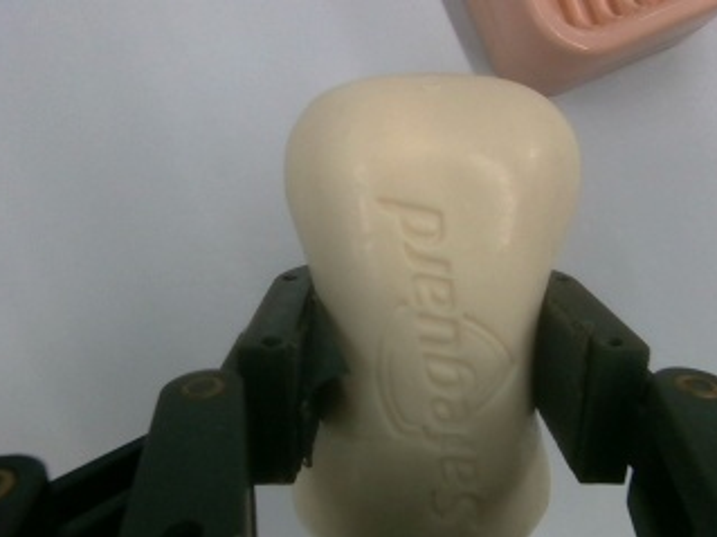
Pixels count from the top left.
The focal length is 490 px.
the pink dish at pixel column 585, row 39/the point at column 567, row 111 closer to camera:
the pink dish at pixel column 585, row 39
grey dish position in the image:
no grey dish in this image
